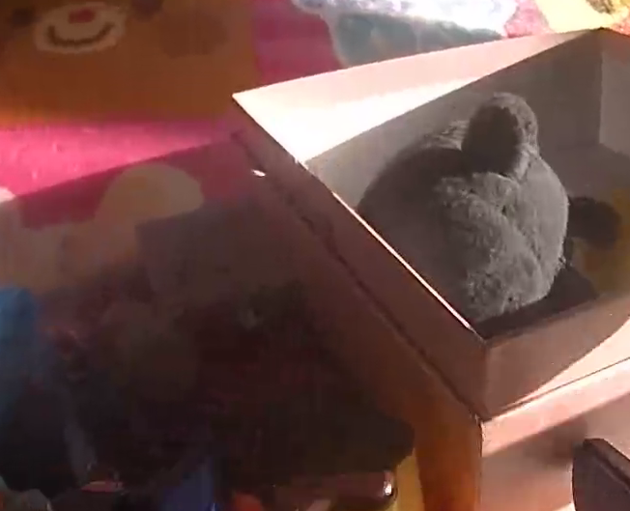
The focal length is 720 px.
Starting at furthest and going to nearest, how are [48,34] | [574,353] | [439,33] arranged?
[439,33]
[48,34]
[574,353]

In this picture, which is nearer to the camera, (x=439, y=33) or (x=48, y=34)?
(x=48, y=34)

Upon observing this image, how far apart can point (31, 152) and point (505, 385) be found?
0.279m

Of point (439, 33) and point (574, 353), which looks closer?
point (574, 353)

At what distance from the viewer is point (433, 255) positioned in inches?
7.35

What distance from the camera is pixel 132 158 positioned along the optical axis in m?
0.342

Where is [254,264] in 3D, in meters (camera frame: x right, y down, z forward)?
(-0.023, 0.003, 0.272)

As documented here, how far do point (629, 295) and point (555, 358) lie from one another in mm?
20

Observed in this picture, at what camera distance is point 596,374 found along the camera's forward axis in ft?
0.463

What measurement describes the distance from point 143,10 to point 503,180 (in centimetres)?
27.3

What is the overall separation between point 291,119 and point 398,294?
5.96 inches

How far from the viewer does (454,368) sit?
13.9 cm

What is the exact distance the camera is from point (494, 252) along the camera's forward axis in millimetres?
182

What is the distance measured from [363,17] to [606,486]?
1.119 ft

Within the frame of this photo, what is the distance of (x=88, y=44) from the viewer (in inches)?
14.44

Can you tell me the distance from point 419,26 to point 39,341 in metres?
0.292

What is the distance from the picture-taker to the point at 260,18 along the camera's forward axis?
0.393 m

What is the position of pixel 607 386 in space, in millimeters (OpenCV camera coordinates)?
(62, 28, 143)

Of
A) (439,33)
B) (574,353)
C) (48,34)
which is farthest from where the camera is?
(439,33)

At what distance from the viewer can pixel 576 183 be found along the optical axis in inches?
12.75

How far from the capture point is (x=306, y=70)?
382mm

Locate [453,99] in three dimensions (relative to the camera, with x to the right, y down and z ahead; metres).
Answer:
(0.062, -0.071, 0.318)
